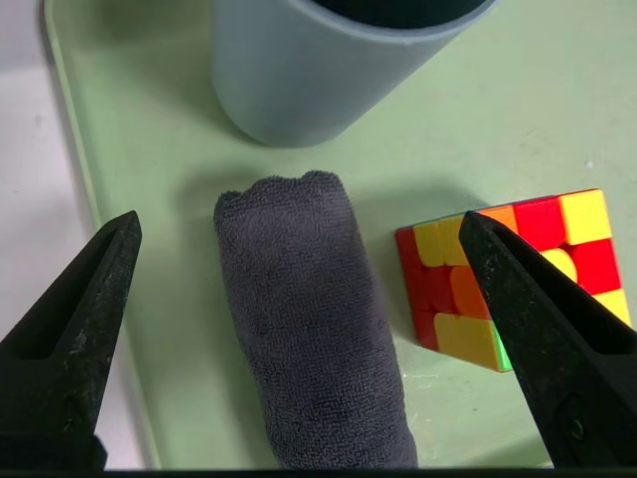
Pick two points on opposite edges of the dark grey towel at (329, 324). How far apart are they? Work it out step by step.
True size: about 5.4 cm
Edge pixels: (242, 348), (386, 310)
Apparent size = sqrt((386 - 242)^2 + (348 - 310)^2) = 149 px
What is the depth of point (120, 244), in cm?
10.4
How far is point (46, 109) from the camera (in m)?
0.181
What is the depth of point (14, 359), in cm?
7.2
